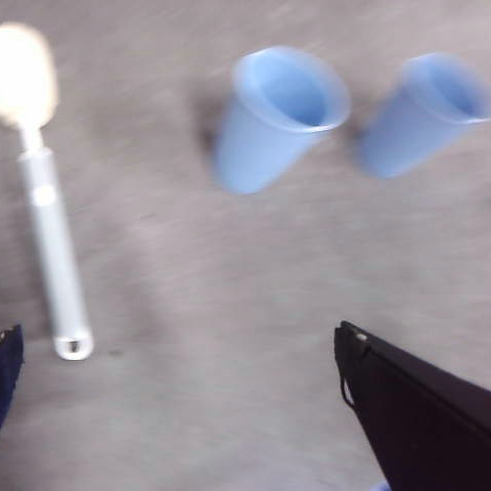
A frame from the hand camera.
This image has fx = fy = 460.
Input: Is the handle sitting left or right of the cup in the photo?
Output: Left
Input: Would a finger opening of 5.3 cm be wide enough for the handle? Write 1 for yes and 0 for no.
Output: 1
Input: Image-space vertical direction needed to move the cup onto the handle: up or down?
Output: Down
